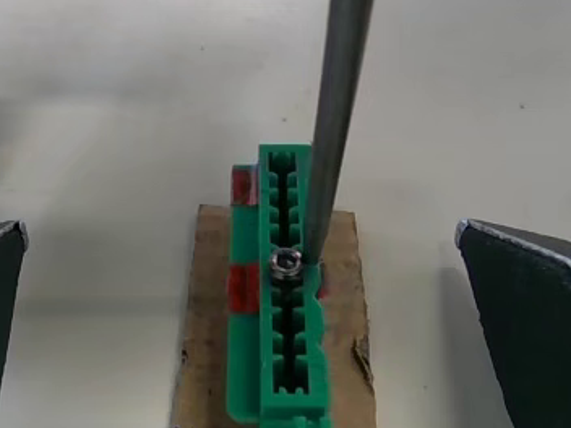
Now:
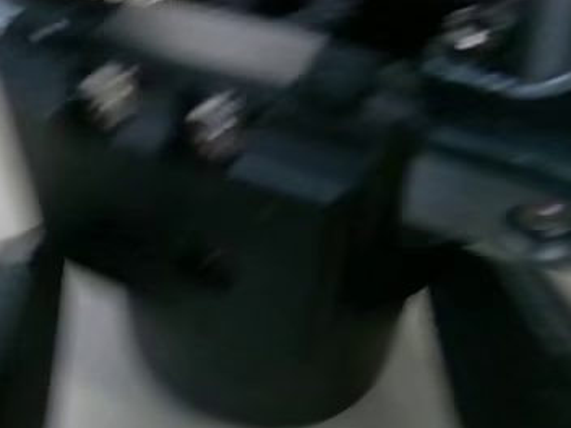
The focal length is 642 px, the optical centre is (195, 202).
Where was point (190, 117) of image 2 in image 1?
out of view
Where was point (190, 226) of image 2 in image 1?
out of view
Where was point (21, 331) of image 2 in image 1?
on the gripper
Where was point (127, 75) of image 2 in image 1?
out of view
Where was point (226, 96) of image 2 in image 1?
out of view
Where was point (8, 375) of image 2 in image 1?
on the gripper
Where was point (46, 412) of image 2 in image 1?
on the gripper
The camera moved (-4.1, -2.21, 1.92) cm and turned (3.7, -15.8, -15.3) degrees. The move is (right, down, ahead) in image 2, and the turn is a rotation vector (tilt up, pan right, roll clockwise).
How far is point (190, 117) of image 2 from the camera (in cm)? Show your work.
Match in image 1: out of view, so can't triangulate
Depth ~ 5.7 cm
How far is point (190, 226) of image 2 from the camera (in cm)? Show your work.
Match in image 1: out of view, so can't triangulate
Depth ~ 6.4 cm
